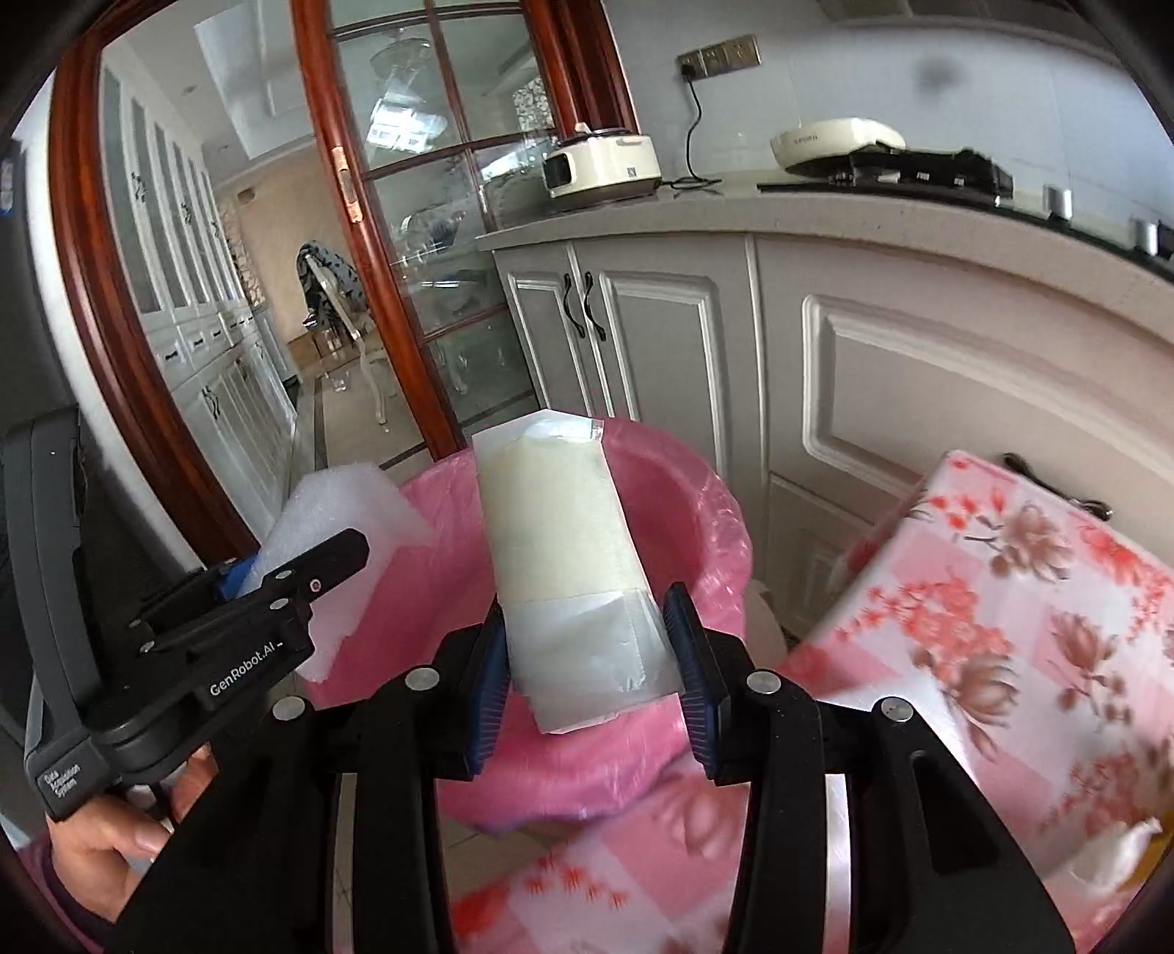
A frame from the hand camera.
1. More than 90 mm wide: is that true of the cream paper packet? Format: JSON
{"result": false}
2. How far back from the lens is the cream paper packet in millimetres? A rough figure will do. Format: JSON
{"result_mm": 111}
